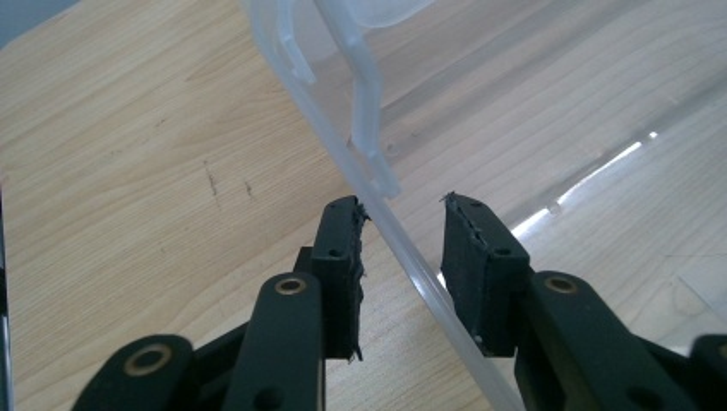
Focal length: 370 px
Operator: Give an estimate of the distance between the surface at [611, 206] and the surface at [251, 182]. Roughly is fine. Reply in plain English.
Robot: Approximately 196 mm.
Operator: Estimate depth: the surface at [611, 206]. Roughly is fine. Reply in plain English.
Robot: The surface at [611, 206] sits about 177 mm away.
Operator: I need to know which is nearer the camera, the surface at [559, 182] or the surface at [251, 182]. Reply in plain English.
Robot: The nearer one is the surface at [559, 182].
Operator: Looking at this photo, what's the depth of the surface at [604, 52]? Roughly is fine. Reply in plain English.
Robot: About 211 mm from the camera.
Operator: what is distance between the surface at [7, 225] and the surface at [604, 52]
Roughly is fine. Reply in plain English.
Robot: ~405 mm
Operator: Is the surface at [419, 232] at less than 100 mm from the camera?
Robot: No.
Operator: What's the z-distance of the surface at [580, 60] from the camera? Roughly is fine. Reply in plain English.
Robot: 212 mm.
